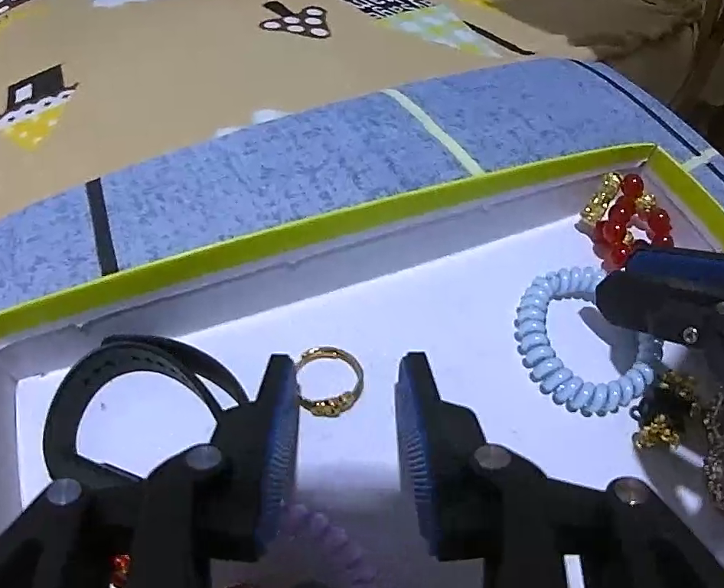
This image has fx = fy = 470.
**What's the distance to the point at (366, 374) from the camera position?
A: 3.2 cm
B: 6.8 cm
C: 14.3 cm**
C: 14.3 cm

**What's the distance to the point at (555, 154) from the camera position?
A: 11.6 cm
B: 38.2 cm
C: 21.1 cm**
C: 21.1 cm

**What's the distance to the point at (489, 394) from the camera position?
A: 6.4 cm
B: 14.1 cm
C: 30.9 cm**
B: 14.1 cm

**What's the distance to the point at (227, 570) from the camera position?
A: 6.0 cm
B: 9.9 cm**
B: 9.9 cm

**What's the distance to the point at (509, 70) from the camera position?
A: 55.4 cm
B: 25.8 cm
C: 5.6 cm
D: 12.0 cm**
B: 25.8 cm

